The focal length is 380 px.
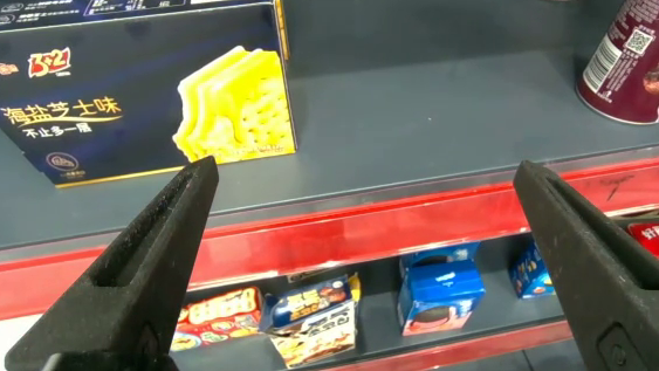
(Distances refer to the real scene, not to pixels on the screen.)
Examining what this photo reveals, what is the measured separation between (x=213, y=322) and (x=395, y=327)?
0.27 meters

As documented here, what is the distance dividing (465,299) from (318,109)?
35.1 centimetres

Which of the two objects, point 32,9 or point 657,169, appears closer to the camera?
point 32,9

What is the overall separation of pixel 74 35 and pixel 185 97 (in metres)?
0.06

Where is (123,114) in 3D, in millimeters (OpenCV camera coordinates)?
(-116, -40, 218)

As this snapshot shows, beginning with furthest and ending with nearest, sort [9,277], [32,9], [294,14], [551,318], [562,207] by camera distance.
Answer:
[551,318], [294,14], [9,277], [32,9], [562,207]

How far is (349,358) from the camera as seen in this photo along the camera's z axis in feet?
1.86

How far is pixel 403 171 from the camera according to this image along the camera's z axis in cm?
25.2

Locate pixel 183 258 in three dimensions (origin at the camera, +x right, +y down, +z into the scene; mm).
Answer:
(-38, 19, 99)

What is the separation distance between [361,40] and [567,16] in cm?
20.2

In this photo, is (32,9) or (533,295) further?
(533,295)

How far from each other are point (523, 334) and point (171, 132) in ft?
2.00

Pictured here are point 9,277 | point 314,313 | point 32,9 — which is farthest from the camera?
point 314,313

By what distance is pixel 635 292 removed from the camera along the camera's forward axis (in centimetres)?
7.4

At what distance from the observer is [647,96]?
255mm

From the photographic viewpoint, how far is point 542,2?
38.0 cm

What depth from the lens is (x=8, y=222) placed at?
0.771ft

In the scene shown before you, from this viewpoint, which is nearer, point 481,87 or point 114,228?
point 114,228

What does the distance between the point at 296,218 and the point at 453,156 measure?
114 millimetres

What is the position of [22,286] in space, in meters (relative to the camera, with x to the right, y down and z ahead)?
(-0.185, 0.061, 0.231)

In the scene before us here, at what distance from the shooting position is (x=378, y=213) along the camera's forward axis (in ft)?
0.80

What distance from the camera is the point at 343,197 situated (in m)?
0.24

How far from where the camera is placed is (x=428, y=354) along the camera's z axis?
22.79 inches
